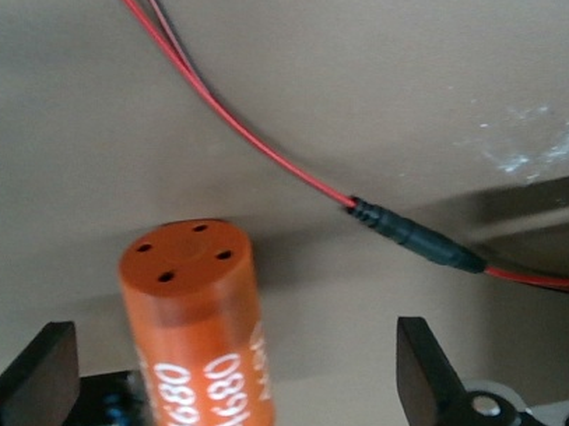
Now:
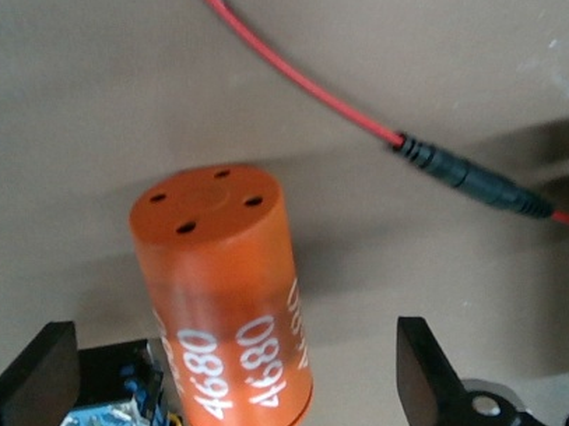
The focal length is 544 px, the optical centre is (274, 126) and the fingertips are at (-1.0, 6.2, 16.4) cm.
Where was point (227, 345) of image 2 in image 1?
[198, 378]
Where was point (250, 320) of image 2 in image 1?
[219, 357]
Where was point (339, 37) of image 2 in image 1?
[301, 116]
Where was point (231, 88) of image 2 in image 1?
[210, 155]
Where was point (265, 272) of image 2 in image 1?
[232, 316]
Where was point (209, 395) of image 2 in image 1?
[180, 422]
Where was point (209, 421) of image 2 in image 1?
out of view
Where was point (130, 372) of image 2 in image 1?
[113, 400]
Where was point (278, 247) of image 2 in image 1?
[245, 295]
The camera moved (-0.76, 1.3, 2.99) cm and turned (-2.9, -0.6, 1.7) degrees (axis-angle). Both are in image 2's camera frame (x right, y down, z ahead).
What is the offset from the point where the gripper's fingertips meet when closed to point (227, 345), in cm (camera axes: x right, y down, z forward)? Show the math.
In image 1: (198, 378)
Lens distortion: small
Without the rotation = (198, 378) rotated by (2.9, 0.6, -1.7) degrees = (212, 347)
Disparity in x = 212 - 227 = -15 px
Pixels from centre = 212 - 274 = -62 px
Depth = (focal length * move right - pixels from centre * move ahead) / disparity = (544 * (-0.76) - (-62) * 2.99) / (-15) = (-413.44 - (-185.38)) / (-15) = -228.06 / (-15) = 15.2 cm
Right of the camera = (x - centre x) * depth / focal length = (227 - 274) * 15.2 / 544 = -1.3 cm
Down from the camera = (y - centre y) * depth / focal length = (345 - 126) * 15.2 / 544 = 6.1 cm
From the fingertips = (right, down, depth) - fingertips = (-1.3, 6.1, 15.2) - (-1.0, 6.2, 16.4) = (-0.3, -0.1, -1.2) cm
If I closed now, would that point be between the fingertips? yes
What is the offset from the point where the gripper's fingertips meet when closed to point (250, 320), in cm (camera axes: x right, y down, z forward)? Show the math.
In image 1: (219, 357)
Lens distortion: small
Without the rotation = (219, 357) rotated by (2.9, 0.6, -1.7) degrees = (232, 326)
Disparity in x = 232 - 250 = -18 px
Pixels from centre = 232 - 274 = -42 px
Depth = (focal length * move right - pixels from centre * move ahead) / disparity = (544 * (-0.76) - (-42) * 2.99) / (-18) = (-413.44 - (-125.58)) / (-18) = -287.86 / (-18) = 16.0 cm
Right of the camera = (x - centre x) * depth / focal length = (250 - 274) * 16.0 / 544 = -0.7 cm
Down from the camera = (y - centre y) * depth / focal length = (320 - 126) * 16.0 / 544 = 5.7 cm
From the fingertips = (right, down, depth) - fingertips = (-0.7, 5.7, 16.0) - (-1.0, 6.2, 16.4) = (0.3, -0.5, -0.4) cm
If I closed now, would that point be between the fingertips? yes
